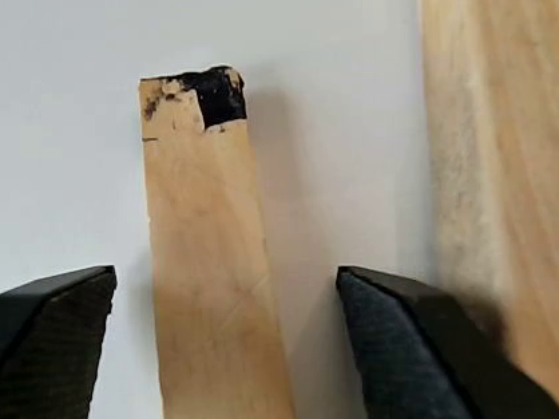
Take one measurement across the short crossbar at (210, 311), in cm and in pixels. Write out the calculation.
Actual size ≈ 2.5 cm
Opposite edges: (156, 318), (272, 303)
Apparent size = √((272 - 156)² + (318 - 303)²) = 117 px
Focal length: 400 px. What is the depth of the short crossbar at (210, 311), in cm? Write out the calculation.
Depth = focal length × actual size / apparent size = 400 × 2.5 / 117 = 8.5 cm
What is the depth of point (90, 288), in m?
0.080
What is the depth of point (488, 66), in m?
0.086
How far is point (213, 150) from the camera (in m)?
0.095
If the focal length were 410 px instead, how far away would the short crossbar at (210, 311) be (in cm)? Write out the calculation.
Depth = focal length × actual size / apparent size = 410 × 2.5 / 117 = 8.8 cm
